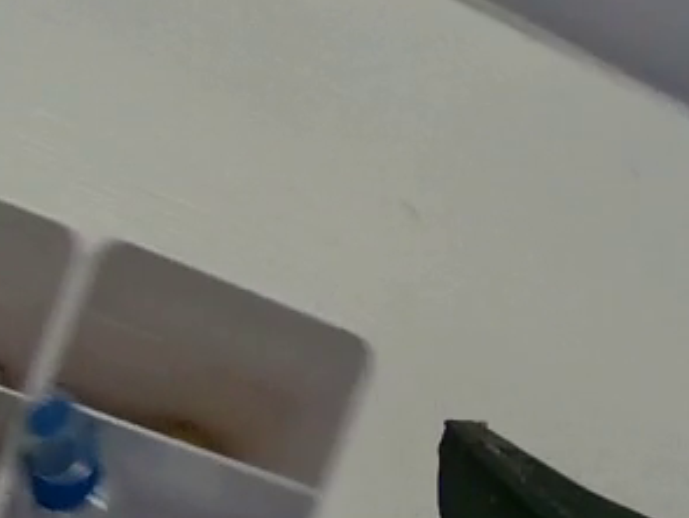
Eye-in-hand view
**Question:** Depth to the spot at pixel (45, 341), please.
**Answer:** ~25.8 centimetres

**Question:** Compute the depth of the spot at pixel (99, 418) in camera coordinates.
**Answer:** ~26.4 centimetres

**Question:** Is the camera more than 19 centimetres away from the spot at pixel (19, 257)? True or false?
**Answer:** true

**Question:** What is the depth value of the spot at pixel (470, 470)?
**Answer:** ~13.1 centimetres

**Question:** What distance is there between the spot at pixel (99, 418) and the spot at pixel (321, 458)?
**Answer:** ~7.4 centimetres

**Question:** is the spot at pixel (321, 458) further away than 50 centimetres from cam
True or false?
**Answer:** false

